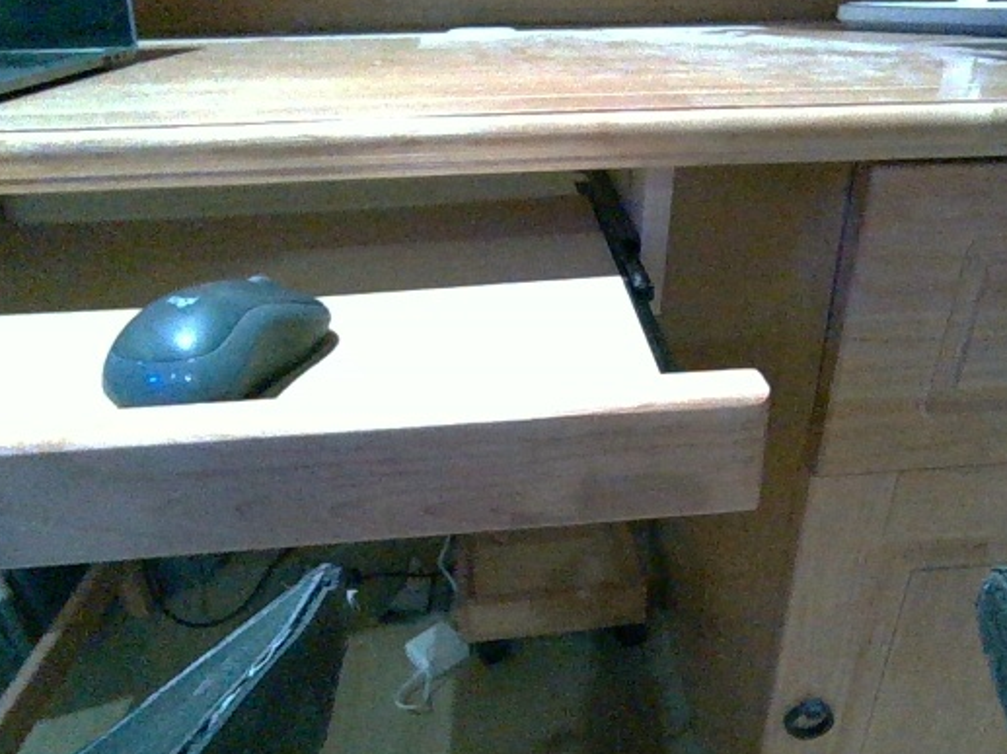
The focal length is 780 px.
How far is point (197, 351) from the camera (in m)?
0.27
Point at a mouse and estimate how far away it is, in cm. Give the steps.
Position in the image: (223, 339)
Endpoints: (107, 356), (327, 326)
Size in the image = sqrt((327 - 107)**2 + (356 - 326)**2) = 222 px
True size ~ 8.2 cm
Depth = focal length * true size / size in the image = 780 * 8.2 / 222 = 28.8 cm
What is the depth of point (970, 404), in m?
0.48
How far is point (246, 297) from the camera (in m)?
0.30
